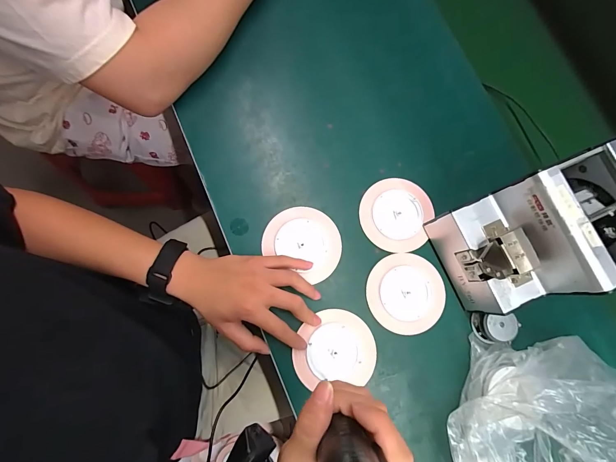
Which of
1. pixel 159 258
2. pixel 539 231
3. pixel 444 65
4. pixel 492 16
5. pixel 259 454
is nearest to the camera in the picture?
pixel 259 454

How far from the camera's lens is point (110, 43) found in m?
0.353

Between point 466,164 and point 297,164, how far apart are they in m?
0.246

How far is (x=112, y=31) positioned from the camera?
353 mm

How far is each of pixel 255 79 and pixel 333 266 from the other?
30.6 cm

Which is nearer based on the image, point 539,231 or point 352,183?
point 539,231

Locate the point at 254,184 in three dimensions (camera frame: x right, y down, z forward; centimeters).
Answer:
(-7.3, -6.3, 43.6)

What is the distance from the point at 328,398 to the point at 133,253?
0.902 ft

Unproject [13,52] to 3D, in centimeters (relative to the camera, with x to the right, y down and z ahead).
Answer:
(-32.7, -19.8, 35.4)

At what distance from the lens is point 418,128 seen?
1.521ft

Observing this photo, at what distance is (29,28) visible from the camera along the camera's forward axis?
0.323 m

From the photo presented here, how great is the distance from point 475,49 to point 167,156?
2.114ft

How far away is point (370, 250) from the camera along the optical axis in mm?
426

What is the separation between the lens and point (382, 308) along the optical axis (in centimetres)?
40.7

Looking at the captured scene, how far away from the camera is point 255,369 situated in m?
0.548

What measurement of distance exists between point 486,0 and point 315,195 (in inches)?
19.19

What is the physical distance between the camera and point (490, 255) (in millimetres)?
343

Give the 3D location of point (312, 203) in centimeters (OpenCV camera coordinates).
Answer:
(0.6, -3.7, 43.4)

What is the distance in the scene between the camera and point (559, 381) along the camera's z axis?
318 mm

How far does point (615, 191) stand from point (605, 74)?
1.378ft

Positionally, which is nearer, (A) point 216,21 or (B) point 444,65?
(A) point 216,21

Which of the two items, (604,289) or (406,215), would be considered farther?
(406,215)

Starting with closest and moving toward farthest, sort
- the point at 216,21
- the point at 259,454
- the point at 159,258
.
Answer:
the point at 259,454 → the point at 159,258 → the point at 216,21
